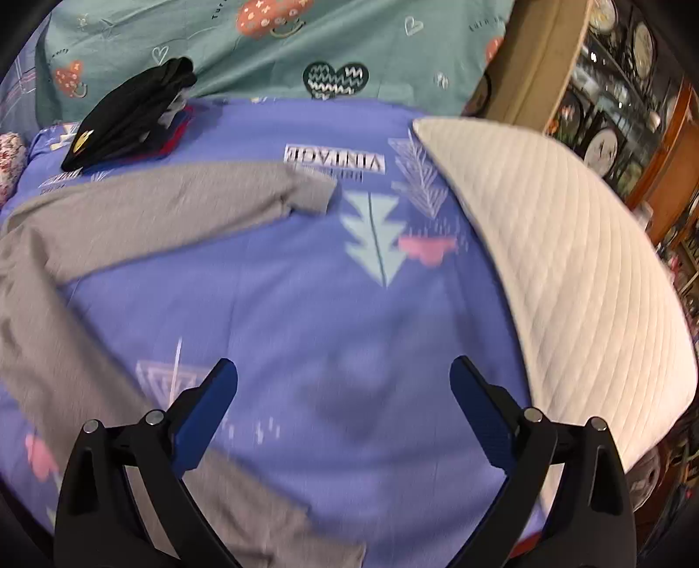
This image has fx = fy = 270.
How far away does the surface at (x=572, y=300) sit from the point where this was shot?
21.8 cm.
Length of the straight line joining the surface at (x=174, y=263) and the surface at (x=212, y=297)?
7.6 cm.
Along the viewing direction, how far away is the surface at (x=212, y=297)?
26.3 cm.
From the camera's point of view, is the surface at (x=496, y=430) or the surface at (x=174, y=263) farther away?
The surface at (x=174, y=263).
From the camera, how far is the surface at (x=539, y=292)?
24.5 cm.
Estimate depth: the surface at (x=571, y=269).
22.9 cm.
